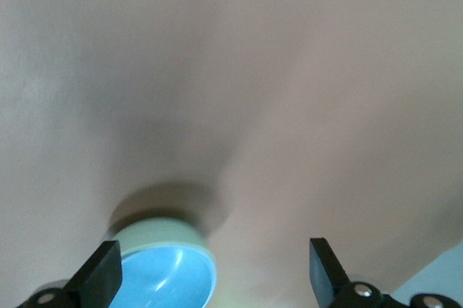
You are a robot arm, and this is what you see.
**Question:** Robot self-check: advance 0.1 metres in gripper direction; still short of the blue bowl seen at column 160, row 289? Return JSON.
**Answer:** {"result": true}

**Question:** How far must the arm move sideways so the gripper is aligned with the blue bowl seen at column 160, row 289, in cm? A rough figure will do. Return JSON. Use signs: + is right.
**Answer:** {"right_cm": -9}

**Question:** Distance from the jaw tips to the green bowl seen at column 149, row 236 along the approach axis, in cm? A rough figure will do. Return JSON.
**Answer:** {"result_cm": 16}

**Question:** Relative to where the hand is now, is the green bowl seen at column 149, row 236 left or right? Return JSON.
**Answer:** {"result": "left"}

